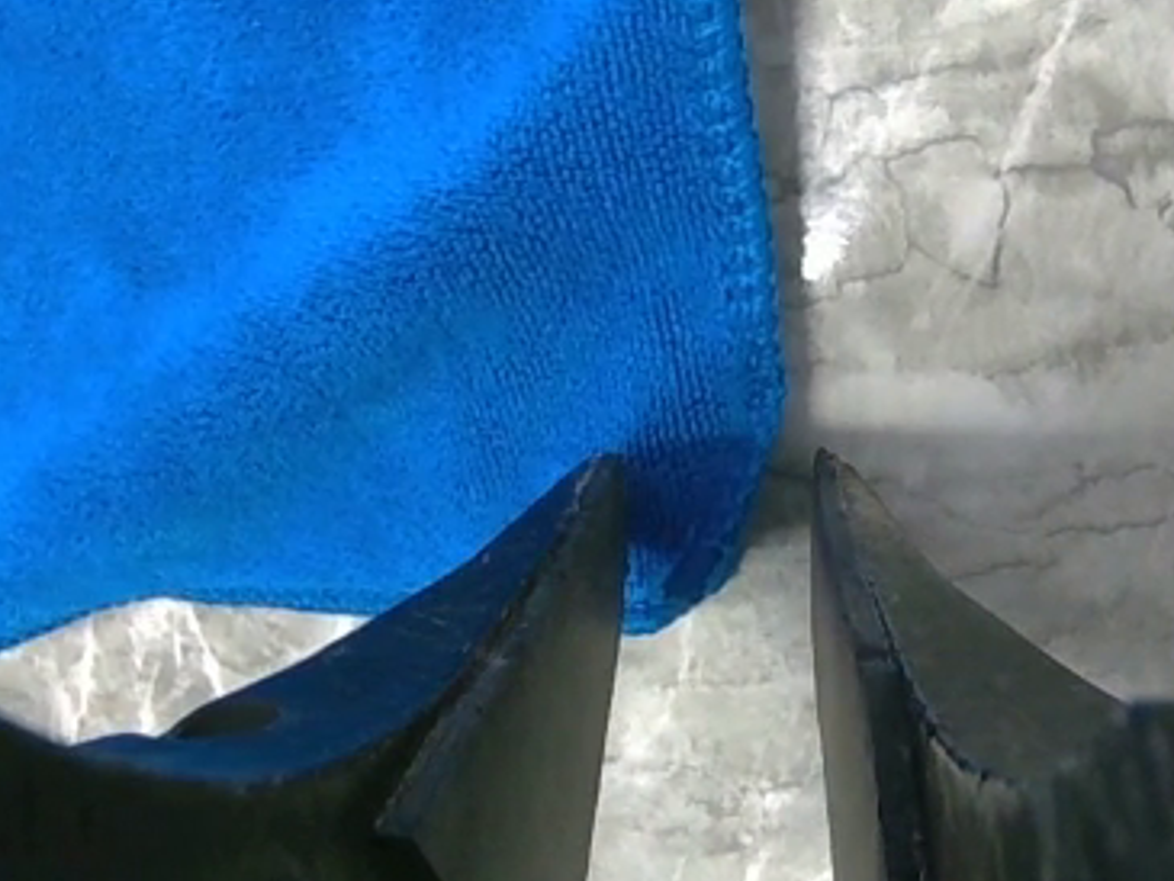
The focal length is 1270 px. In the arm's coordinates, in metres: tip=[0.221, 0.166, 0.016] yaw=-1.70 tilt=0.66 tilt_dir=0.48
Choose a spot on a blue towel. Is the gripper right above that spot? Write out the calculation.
Blue towel: pixel (188, 56)
Going straight down, the gripper lands at: (726, 482)
Gap right in the image ~ -0.076 m
Gap up in the image ~ 0.048 m
Image right, in the arm's axes = (cos(yaw), sin(yaw)) = (cos(-1.70), sin(-1.70)) = (-0.129, -0.992)
Image up, in the arm's axes = (-sin(yaw), cos(yaw)) = (0.992, -0.129)
Move = gap right * image right + gap up * image up = -0.076 * (-0.129, -0.992) + 0.048 * (0.992, -0.129) = (0.057, 0.069) m
Goal = tip + move = (0.221, 0.166) + (0.057, 0.069) = (0.278, 0.235) m
Length of the move = sqrt(0.057**2 + 0.069**2) = 0.089 m
Lined up (within 0.02 m)? 0.089 >= 0.02, so no
